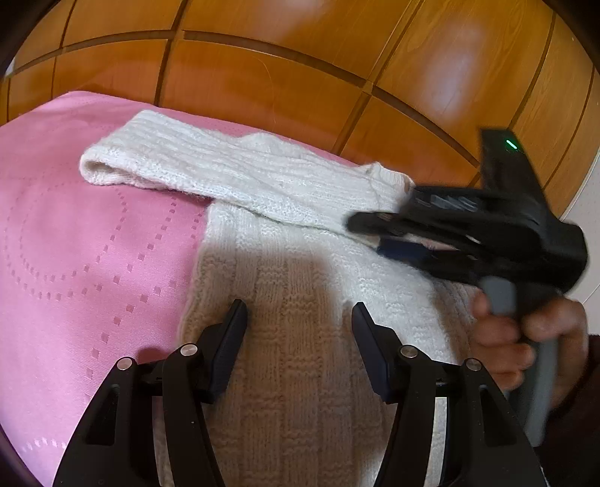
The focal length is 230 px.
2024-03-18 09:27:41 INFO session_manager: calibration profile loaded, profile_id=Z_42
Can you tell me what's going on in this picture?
A pale knitted garment lies partly folded on a pink surface in front of a glossy wooden panel, with black gripper jaws in the foreground and a hand holding a dark device on the right.
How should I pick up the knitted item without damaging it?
Grip a good fold of the fabric gently and lift slowly so the knit doesn't snag or stretch.
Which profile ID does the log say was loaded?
Z_42
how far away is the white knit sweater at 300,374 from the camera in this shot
96 millimetres
